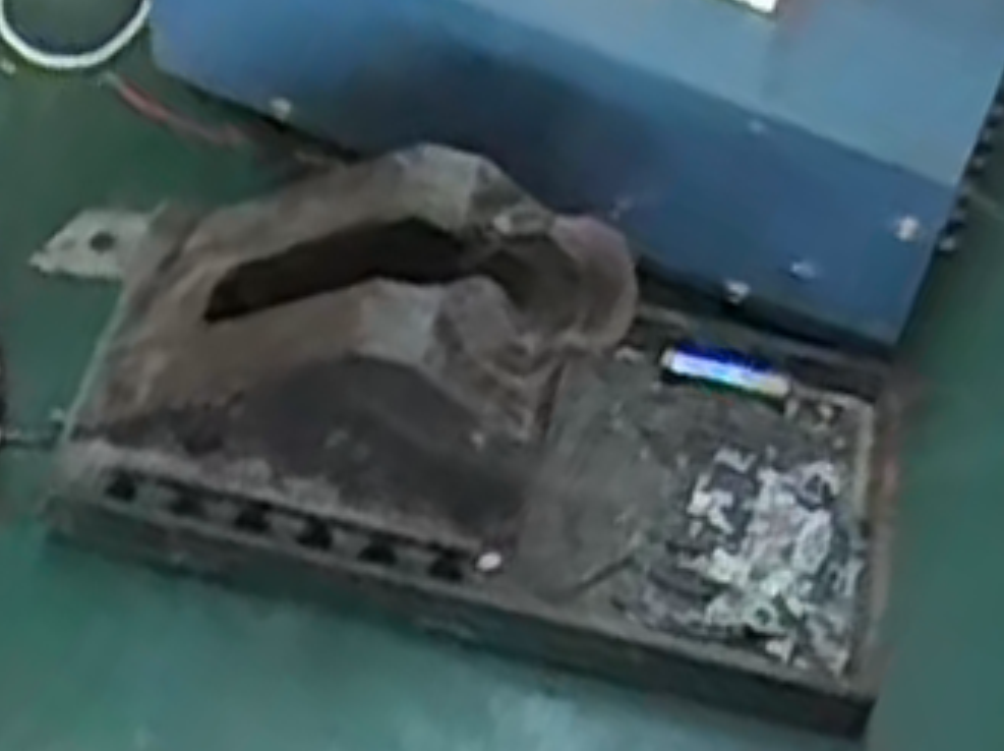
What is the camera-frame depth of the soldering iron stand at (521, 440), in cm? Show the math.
Opposite edges: (92, 353), (886, 555)
Real size across the view ≈ 15.6 cm
Size in pixels = sqrt((886 - 92)^2 + (555 - 353)^2) = 819 px
Focal length ≈ 2030 px
Depth = focal length * real size / size in pixels = 2030 * 15.6 / 819 = 38.7 cm
